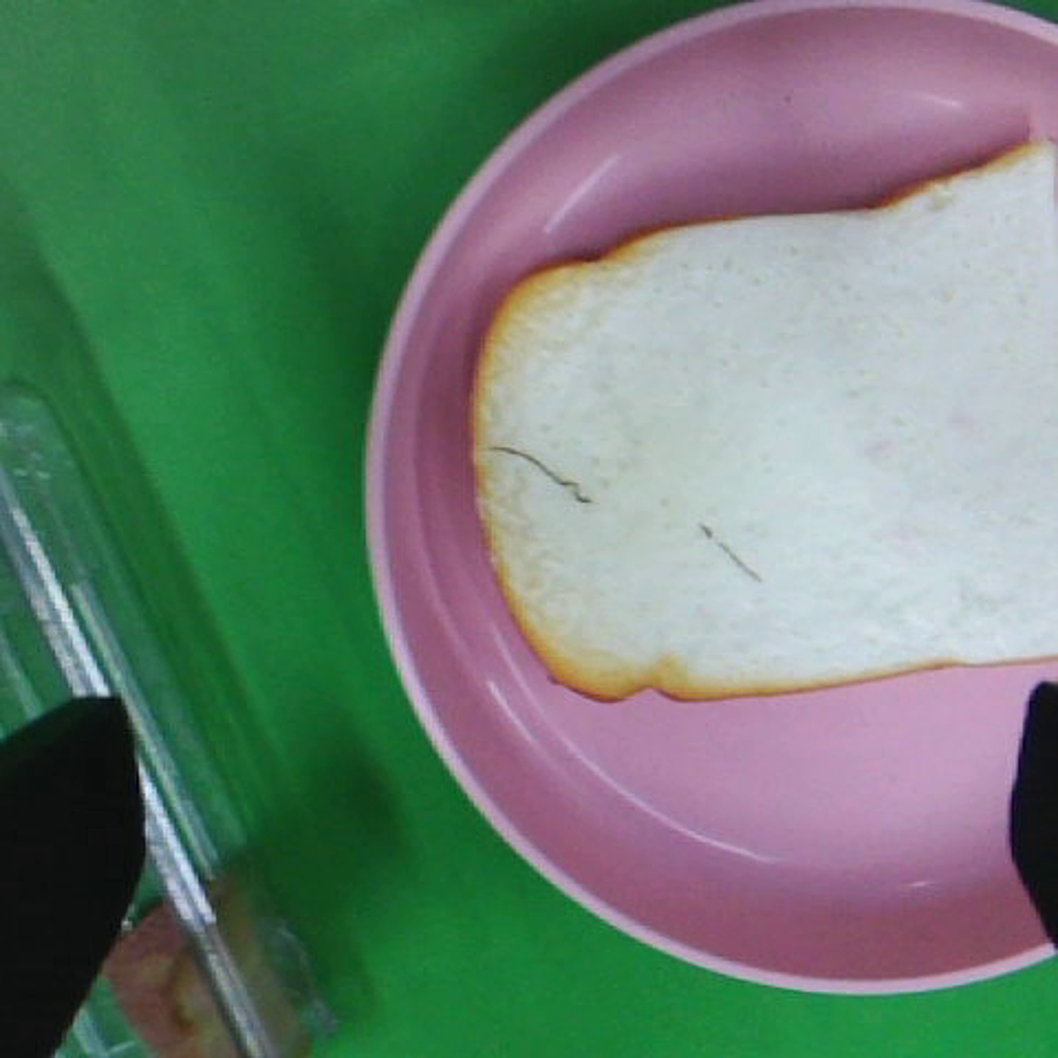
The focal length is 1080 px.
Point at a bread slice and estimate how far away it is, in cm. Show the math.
Position in the image: (785, 457)
Endpoints: (752, 219), (814, 686)
Apparent size = √((814 − 752)² + (686 − 219)²) = 471 px
Physical size ≈ 10.1 cm
Distance from the camera = focal length × physical size / apparent size = 1080 × 10.1 / 471 = 23.2 cm
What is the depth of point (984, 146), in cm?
24.1
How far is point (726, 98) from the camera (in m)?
0.234
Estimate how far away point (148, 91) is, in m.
0.246
